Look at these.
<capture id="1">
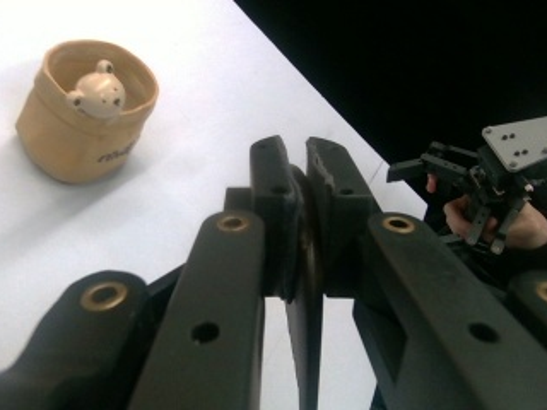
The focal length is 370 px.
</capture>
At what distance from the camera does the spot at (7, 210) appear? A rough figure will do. 10 inches
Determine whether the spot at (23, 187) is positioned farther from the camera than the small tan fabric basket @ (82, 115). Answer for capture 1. yep
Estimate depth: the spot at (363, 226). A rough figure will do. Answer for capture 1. 3 inches
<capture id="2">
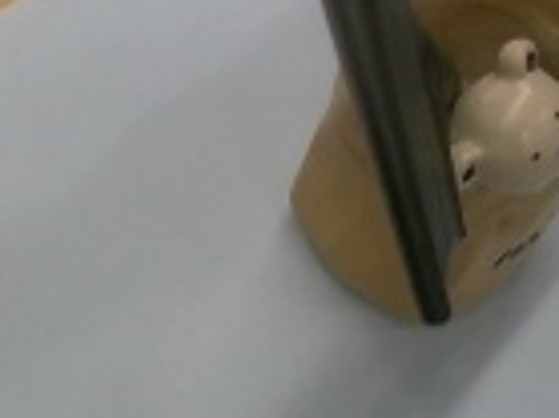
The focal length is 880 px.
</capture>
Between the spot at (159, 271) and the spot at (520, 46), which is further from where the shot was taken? the spot at (159, 271)
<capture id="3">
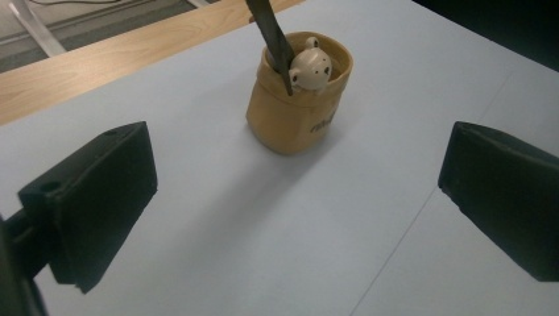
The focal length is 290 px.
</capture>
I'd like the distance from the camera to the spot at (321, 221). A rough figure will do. 9 inches
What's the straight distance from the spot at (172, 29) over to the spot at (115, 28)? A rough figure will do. 49 inches
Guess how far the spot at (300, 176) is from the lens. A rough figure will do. 10 inches
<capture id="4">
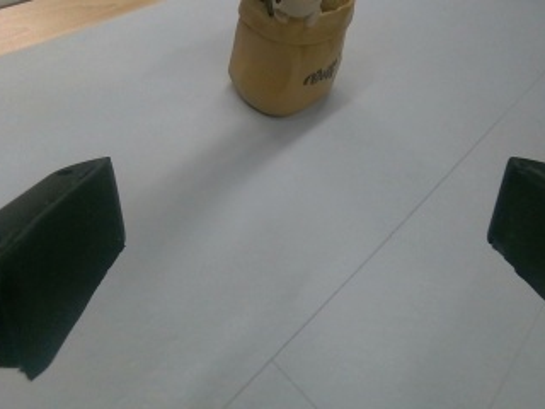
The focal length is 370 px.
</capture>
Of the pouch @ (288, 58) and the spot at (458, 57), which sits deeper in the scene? the spot at (458, 57)
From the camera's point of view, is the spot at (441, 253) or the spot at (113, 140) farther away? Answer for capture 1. the spot at (113, 140)
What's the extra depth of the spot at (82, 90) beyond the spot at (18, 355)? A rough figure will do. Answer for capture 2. 2 inches
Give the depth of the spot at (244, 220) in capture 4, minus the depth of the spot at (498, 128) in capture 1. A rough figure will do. -5 inches
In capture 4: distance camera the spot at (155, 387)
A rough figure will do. 7 inches
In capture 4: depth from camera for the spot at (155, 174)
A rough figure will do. 9 inches
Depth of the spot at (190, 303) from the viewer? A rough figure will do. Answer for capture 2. 10 inches
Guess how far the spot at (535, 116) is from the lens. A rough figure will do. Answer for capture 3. 14 inches
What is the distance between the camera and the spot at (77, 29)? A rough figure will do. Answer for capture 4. 14 inches
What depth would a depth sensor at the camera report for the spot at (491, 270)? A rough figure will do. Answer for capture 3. 9 inches
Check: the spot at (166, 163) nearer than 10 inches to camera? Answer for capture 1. nope
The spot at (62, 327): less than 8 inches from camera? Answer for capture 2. nope
